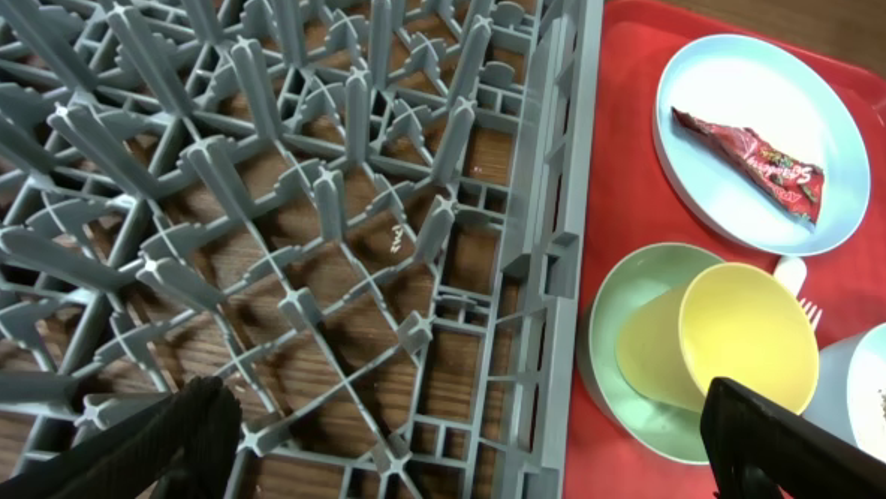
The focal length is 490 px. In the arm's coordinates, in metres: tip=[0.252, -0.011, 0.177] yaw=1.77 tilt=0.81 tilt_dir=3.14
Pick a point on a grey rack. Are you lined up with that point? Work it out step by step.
Grey rack: at (129, 48)
Spot straight below the gripper: (398, 400)
Error right in the picture ≈ -0.139 m
Error up in the picture ≈ 0.155 m
Picture right, in the arm's axes = (cos(yaw), sin(yaw)) = (cos(1.77), sin(1.77)) = (-0.198, 0.980)
Picture up, in the arm's axes = (-sin(yaw), cos(yaw)) = (-0.980, -0.198)
Move = error right · picture right + error up · picture up = -0.139 · (-0.198, 0.980) + 0.155 · (-0.980, -0.198) = (-0.124, -0.167) m
Goal = tip + move = (0.252, -0.011) + (-0.124, -0.167) = (0.128, -0.178) m
Length of the move = √((-0.124)² + (-0.167)²) = 0.208 m
Lined up (within 0.02 m)? 0.208 ≥ 0.02, so no
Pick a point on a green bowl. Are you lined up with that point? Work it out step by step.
Green bowl: at (660, 267)
Spot straight below the gripper: (398, 400)
Error right in the picture ≈ 0.156 m
Error up in the picture ≈ 0.080 m
Picture right, in the arm's axes = (cos(yaw), sin(yaw)) = (cos(1.77), sin(1.77)) = (-0.198, 0.980)
Picture up, in the arm's axes = (-sin(yaw), cos(yaw)) = (-0.980, -0.198)
Move = error right · picture right + error up · picture up = 0.156 · (-0.198, 0.980) + 0.080 · (-0.980, -0.198) = (-0.109, 0.137) m
Goal = tip + move = (0.252, -0.011) + (-0.109, 0.137) = (0.143, 0.126) m
Length of the move = √((-0.109)² + 0.137²) = 0.175 m
Lined up (within 0.02 m)? 0.175 ≥ 0.02, so no
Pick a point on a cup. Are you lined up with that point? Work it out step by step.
Cup: at (725, 327)
Spot straight below the gripper: (398, 400)
Error right in the picture ≈ 0.178 m
Error up in the picture ≈ 0.041 m
Picture right, in the arm's axes = (cos(yaw), sin(yaw)) = (cos(1.77), sin(1.77)) = (-0.198, 0.980)
Picture up, in the arm's axes = (-sin(yaw), cos(yaw)) = (-0.980, -0.198)
Move = error right · picture right + error up · picture up = 0.178 · (-0.198, 0.980) + 0.041 · (-0.980, -0.198) = (-0.075, 0.166) m
Goal = tip + move = (0.252, -0.011) + (-0.075, 0.166) = (0.177, 0.155) m
Length of the move = √((-0.075)² + 0.166²) = 0.182 m
Lined up (within 0.02 m)? 0.182 ≥ 0.02, so no
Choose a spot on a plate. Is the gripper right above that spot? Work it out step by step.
Plate: at (734, 80)
Spot straight below the gripper: (398, 400)
Error right in the picture ≈ 0.257 m
Error up in the picture ≈ 0.249 m
Picture right, in the arm's axes = (cos(yaw), sin(yaw)) = (cos(1.77), sin(1.77)) = (-0.198, 0.980)
Picture up, in the arm's axes = (-sin(yaw), cos(yaw)) = (-0.980, -0.198)
Move = error right · picture right + error up · picture up = 0.257 · (-0.198, 0.980) + 0.249 · (-0.980, -0.198) = (-0.295, 0.203) m
Goal = tip + move = (0.252, -0.011) + (-0.295, 0.203) = (-0.043, 0.192) m
Length of the move = √((-0.295)² + 0.203²) = 0.358 m
Lined up (within 0.02 m)? 0.358 ≥ 0.02, so no
